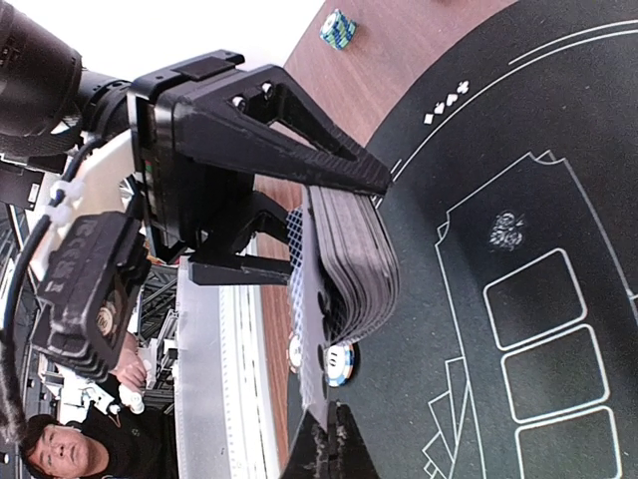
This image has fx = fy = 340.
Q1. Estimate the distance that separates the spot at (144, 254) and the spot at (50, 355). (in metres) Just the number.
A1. 0.05

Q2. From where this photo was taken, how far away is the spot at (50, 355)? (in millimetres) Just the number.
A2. 73

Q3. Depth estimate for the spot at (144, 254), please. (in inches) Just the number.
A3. 4

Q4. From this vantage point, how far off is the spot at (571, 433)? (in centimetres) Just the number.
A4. 10

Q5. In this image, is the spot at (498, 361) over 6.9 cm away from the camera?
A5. yes

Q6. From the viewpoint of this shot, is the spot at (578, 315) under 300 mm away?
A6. yes

